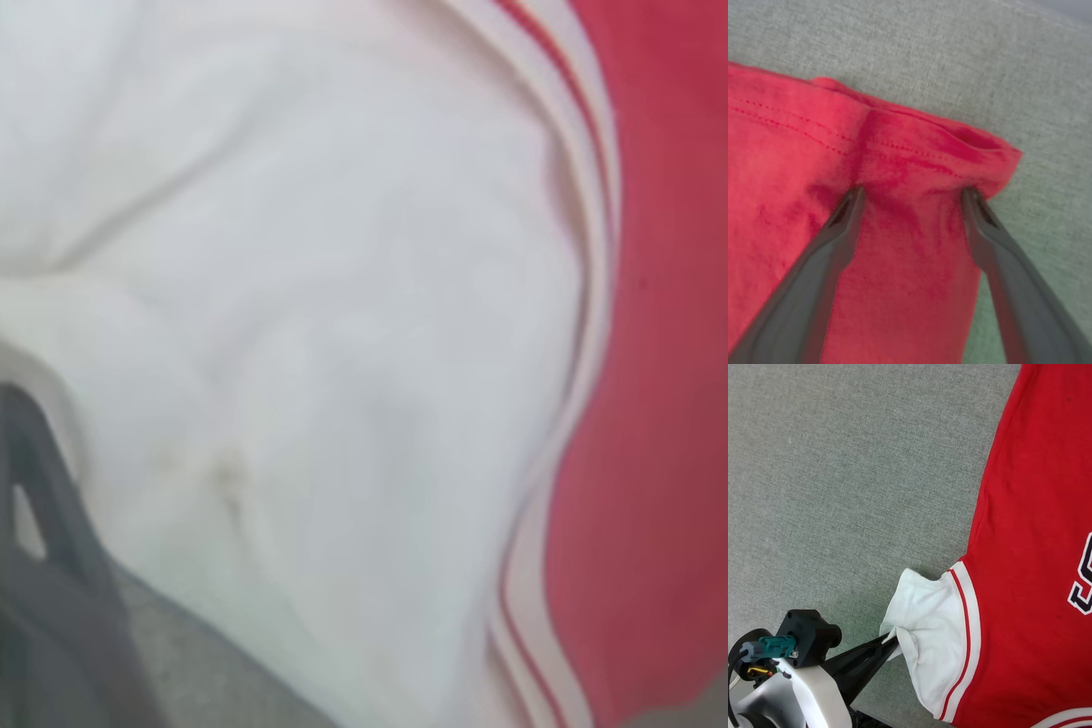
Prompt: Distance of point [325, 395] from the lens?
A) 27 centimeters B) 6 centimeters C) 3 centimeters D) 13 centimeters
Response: D

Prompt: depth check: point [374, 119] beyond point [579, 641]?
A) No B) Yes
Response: A

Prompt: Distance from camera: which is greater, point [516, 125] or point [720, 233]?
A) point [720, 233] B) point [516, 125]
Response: A

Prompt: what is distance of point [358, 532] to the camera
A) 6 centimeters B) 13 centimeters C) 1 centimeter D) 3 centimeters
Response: B

